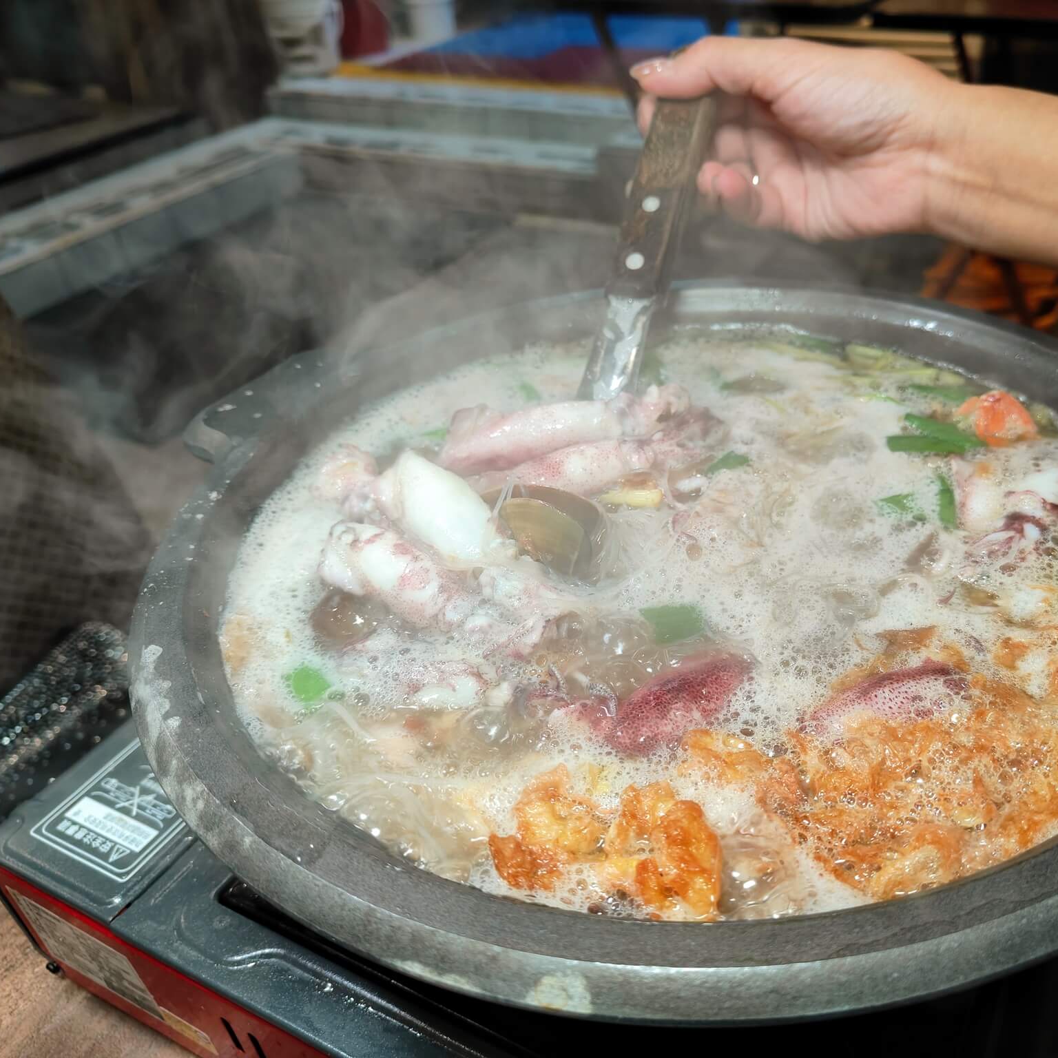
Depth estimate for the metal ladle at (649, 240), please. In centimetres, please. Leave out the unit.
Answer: 48.6
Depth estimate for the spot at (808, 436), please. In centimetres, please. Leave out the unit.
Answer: 48.6
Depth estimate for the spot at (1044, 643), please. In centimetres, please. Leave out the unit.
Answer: 39.1
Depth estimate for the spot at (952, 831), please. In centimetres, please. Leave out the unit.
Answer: 34.0
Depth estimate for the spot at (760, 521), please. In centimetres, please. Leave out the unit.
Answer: 43.9
